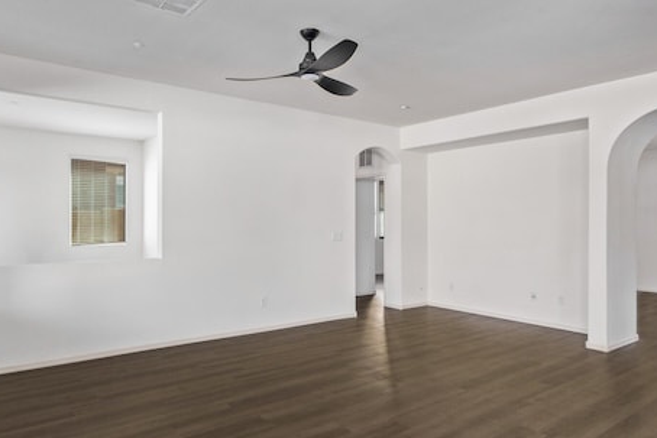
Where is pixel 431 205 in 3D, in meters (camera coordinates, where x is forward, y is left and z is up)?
(7.62, -1.65, 0.21)

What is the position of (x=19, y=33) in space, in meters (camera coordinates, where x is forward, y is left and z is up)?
(3.58, 2.44, 1.46)

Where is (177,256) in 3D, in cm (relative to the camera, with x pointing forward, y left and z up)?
(506, 166, -41)

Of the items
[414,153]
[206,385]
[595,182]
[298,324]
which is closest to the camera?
[206,385]

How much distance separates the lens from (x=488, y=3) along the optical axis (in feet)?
10.5

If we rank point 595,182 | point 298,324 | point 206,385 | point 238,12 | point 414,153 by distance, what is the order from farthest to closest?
point 414,153 → point 298,324 → point 595,182 → point 206,385 → point 238,12

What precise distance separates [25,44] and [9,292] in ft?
7.16

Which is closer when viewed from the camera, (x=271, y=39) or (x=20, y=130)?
(x=271, y=39)

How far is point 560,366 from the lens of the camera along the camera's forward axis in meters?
4.55

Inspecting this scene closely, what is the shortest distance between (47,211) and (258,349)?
4.47m

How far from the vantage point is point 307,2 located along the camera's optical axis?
3129mm

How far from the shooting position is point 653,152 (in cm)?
900

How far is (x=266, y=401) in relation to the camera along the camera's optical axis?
3.59 meters

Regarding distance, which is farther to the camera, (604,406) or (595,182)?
(595,182)

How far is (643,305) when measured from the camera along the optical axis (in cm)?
776

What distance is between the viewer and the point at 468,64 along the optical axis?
4384 millimetres

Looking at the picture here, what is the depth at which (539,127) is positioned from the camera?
571 cm

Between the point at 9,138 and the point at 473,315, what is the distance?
24.1ft

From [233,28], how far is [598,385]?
4.16m

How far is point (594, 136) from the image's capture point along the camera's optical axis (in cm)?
512

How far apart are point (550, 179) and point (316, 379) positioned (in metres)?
4.09

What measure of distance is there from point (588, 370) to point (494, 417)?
5.20ft

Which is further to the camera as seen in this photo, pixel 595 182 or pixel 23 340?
pixel 595 182
